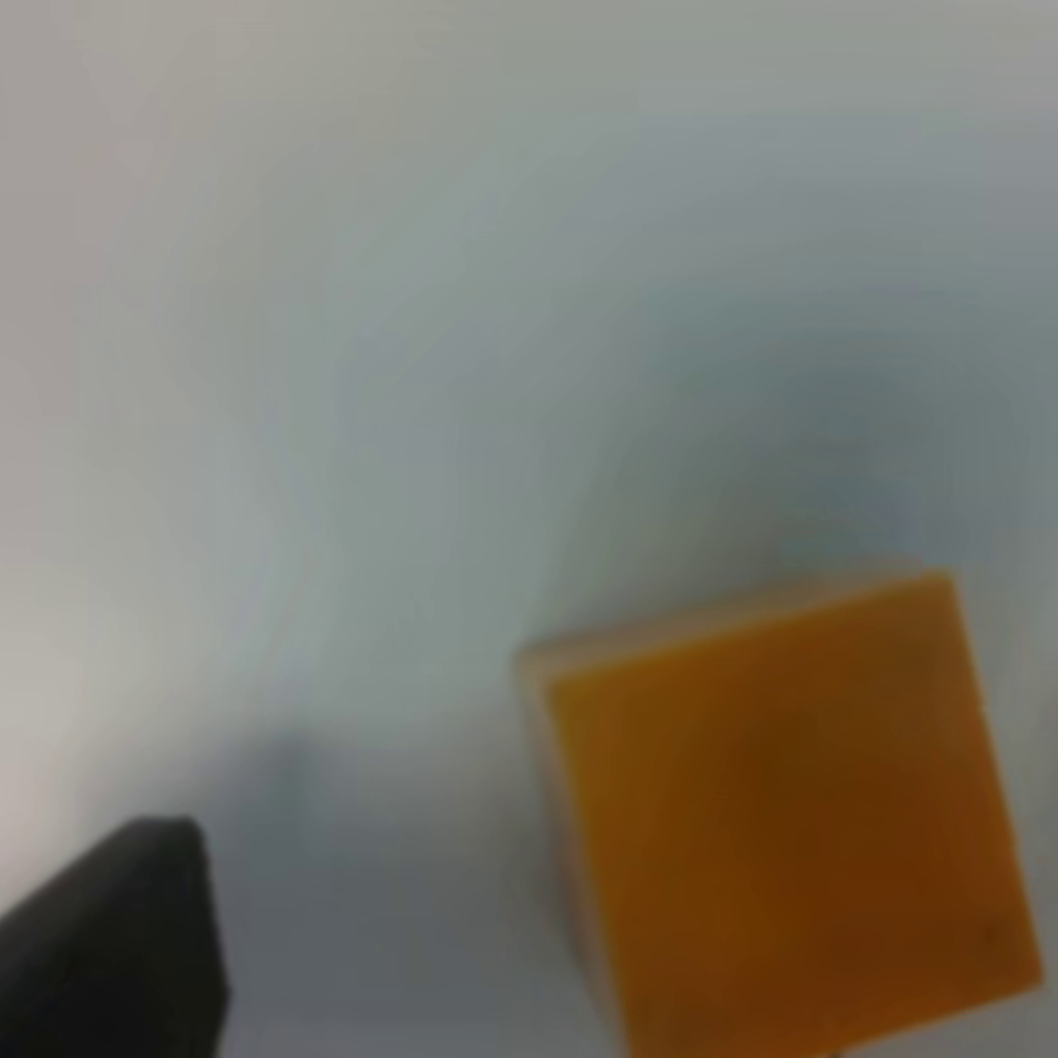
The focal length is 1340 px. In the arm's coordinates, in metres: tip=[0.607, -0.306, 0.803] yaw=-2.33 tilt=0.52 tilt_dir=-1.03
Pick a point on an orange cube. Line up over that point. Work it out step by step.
Orange cube: pixel (783, 816)
Going straight down, the gripper lands at: (668, 862)
Error right in the picture ≈ 0.011 m
Error up in the picture ≈ 0.003 m
Picture right, in the arm's axes = (cos(yaw), sin(yaw)) = (cos(-2.33), sin(-2.33)) = (-0.688, -0.725)
Picture up, in the arm's axes = (-sin(yaw), cos(yaw)) = (0.725, -0.688)
Move = error right × picture right + error up × picture up = 0.011 × (-0.688, -0.725) + 0.003 × (0.725, -0.688) = (-0.005, -0.010) m
New position = tip + move = (0.607, -0.306) + (-0.005, -0.010) = (0.602, -0.316) m
Distance to move = √((-0.005)² + (-0.010)²) = 0.011 m
Lined up before moving (within 0.02 m)? 0.011 < 0.02, so yes
